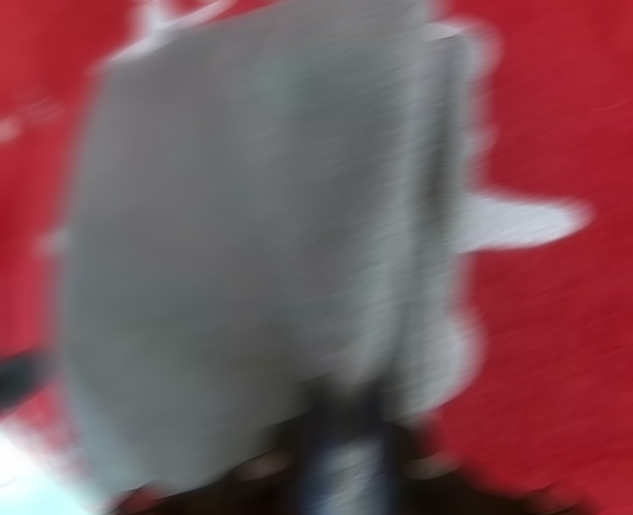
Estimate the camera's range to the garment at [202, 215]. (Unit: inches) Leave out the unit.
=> 5.3
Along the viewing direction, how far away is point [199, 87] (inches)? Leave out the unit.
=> 5.8
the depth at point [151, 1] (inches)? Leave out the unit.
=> 10.5
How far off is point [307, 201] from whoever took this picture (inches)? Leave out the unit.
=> 4.4
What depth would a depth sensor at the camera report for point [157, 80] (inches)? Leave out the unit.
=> 6.8
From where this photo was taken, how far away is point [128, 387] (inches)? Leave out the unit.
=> 5.6
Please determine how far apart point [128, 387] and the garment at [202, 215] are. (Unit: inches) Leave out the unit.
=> 3.0
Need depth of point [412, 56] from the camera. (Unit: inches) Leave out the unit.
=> 4.2
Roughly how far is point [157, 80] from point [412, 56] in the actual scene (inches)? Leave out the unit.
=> 5.1
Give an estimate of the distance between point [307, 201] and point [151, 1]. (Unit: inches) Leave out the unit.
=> 11.6
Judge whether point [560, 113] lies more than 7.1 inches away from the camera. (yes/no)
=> No
